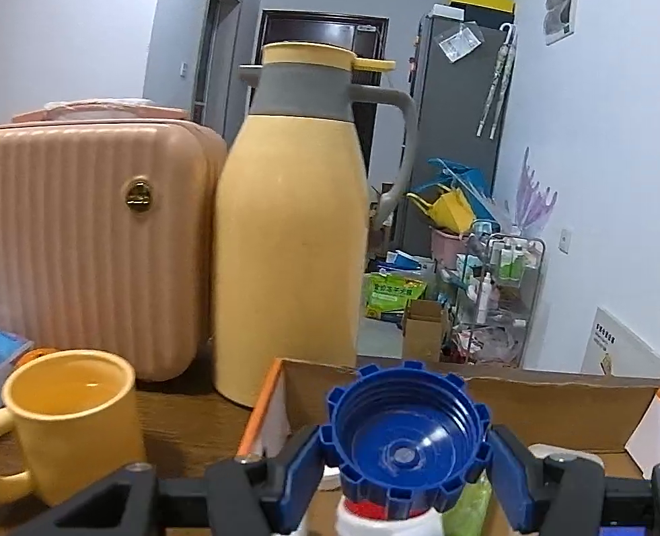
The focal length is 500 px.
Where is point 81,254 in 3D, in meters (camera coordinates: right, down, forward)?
(-0.221, -0.016, 0.408)

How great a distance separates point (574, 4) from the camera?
1748 millimetres

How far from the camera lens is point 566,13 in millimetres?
1801

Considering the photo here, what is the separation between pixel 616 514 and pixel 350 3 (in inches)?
193.09

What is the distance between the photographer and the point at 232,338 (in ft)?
1.41

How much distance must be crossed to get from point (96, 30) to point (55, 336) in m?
2.60

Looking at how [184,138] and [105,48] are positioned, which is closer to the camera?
[184,138]

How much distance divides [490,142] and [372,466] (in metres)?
2.98

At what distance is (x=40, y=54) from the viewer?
239.6 cm

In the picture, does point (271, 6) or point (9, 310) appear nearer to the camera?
point (9, 310)

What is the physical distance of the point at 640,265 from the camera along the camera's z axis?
3.938 ft

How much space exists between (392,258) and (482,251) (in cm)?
99.2

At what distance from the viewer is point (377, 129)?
4522mm

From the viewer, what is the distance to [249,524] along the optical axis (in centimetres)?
7.7

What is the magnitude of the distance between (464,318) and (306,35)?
3408 millimetres

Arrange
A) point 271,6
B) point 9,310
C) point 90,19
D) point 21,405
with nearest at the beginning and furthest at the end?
point 21,405 → point 9,310 → point 90,19 → point 271,6

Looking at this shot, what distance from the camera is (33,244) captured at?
1.334 ft

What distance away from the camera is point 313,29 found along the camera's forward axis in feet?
14.41

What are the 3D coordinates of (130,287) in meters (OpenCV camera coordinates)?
(-0.174, 0.014, 0.415)

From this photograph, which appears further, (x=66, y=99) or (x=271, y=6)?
(x=271, y=6)

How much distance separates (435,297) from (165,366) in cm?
231.7

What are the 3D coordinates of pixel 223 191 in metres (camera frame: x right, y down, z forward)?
(-0.091, -0.065, 0.416)

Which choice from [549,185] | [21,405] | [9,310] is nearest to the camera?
[21,405]
